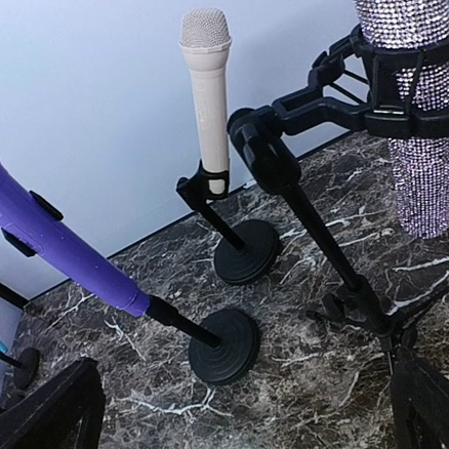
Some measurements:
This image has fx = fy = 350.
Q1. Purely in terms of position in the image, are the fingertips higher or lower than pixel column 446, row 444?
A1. higher

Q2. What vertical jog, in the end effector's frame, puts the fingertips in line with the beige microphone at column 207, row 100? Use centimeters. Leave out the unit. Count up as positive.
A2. 3.4

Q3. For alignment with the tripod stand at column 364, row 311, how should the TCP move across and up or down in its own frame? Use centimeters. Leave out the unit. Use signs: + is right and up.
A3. 8.9, -9.3

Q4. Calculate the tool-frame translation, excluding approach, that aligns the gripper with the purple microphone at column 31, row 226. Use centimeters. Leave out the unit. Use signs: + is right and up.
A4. -15.8, -2.3

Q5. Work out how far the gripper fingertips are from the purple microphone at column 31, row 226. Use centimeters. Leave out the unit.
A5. 20.7

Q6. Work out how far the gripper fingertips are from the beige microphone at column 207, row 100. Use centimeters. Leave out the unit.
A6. 29.2

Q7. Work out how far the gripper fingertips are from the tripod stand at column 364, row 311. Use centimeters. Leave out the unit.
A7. 18.2

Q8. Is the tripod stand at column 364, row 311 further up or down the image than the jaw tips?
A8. up

